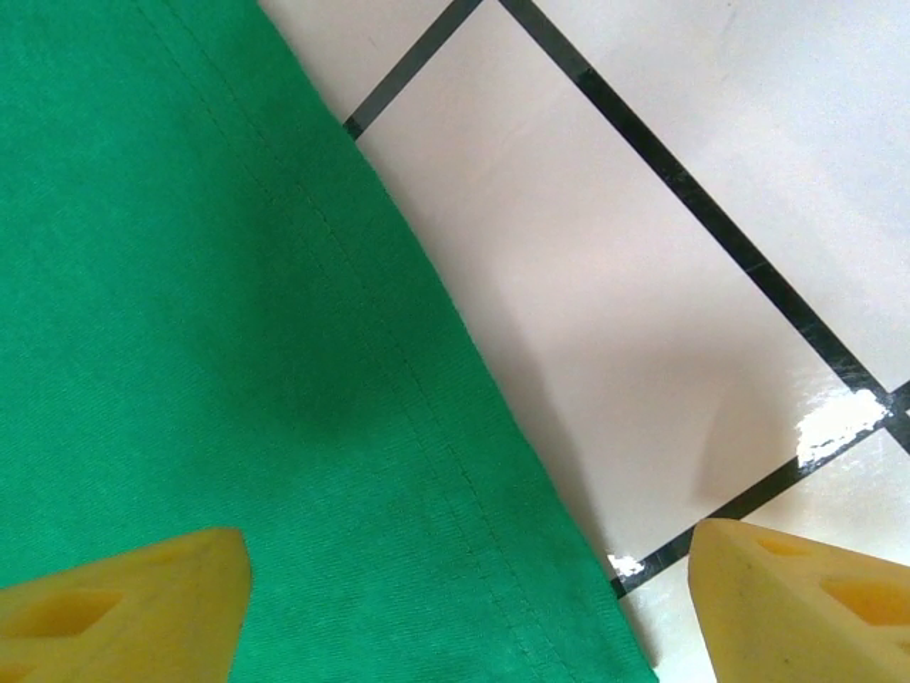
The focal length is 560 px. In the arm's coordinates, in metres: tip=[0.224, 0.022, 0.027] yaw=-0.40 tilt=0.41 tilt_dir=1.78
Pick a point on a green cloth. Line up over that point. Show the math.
Green cloth: at (235, 345)
Spot straight below the gripper: (487, 512)
Gap right in the image ≈ -0.053 m
Gap up in the image ≈ 0.032 m
Image right, in the arm's axes = (cos(yaw), sin(yaw)) = (cos(-0.40), sin(-0.40)) = (0.921, -0.389)
Image up, in the arm's axes = (-sin(yaw), cos(yaw)) = (0.389, 0.921)
Move = gap right × image right + gap up × image up = -0.053 × (0.921, -0.389) + 0.032 × (0.389, 0.921) = (-0.036, 0.050) m
Target = tip + move = (0.224, 0.022) + (-0.036, 0.050) = (0.188, 0.072) m
Distance to move = √((-0.036)² + 0.050²) = 0.062 m
Lined up already (within 0.02 m)? 0.062 ≥ 0.02, so no
